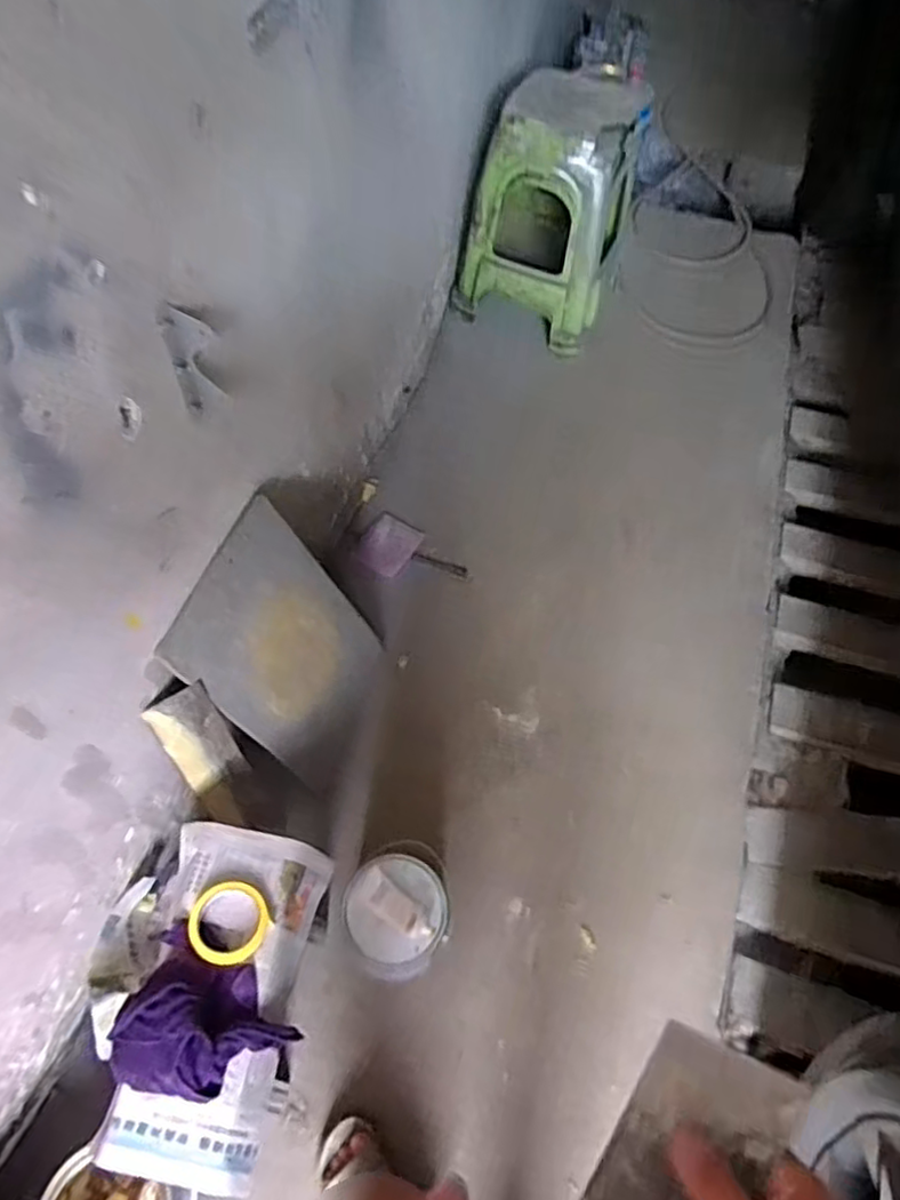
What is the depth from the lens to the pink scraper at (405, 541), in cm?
155.4
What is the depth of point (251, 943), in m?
0.934
